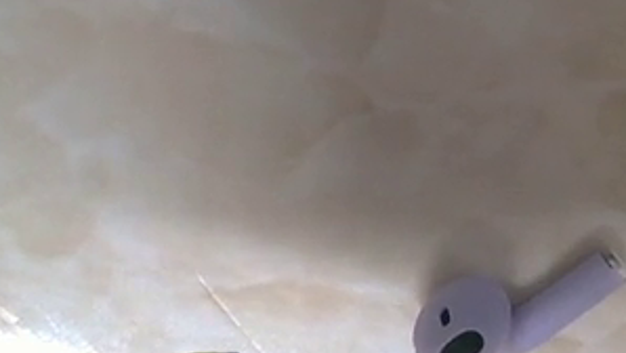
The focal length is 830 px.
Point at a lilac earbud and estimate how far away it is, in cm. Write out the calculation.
Location: (471, 330)
Endpoints: (415, 347), (619, 262)
Apparent size = sqrt((619 - 415)^2 + (347 - 262)^2) = 221 px
True size ≈ 3.3 cm
Distance from the camera = focal length * true size / apparent size = 830 * 3.3 / 221 = 12.4 cm
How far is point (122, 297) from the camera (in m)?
0.13
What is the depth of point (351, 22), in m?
0.12
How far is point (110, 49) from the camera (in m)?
0.12
